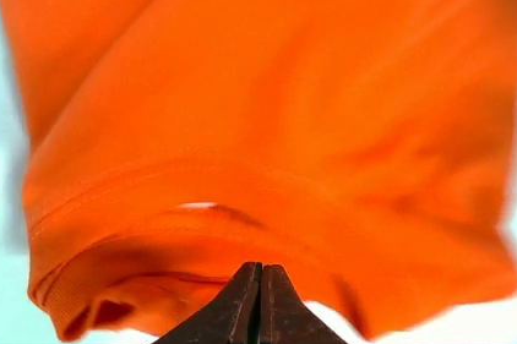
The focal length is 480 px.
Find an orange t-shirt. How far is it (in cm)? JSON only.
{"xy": [310, 77], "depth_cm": 16.8}
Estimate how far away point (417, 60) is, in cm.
18.4
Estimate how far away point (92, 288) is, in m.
0.177
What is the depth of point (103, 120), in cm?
16.0
